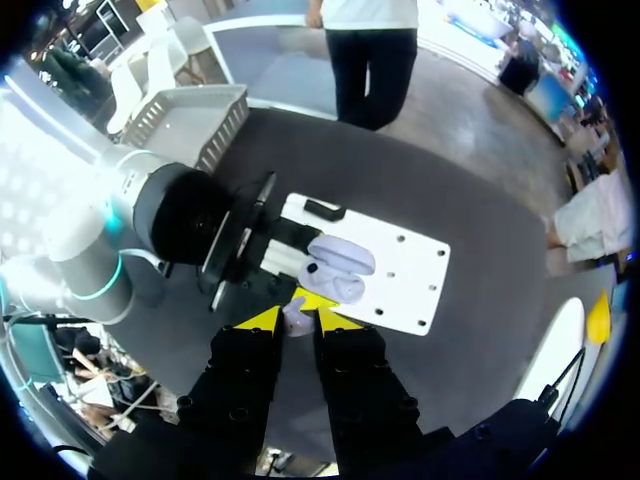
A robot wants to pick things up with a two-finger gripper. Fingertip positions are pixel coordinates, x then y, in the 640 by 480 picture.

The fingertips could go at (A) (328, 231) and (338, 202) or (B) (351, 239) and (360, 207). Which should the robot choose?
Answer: A

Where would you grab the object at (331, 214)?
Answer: [[325, 235], [340, 198]]

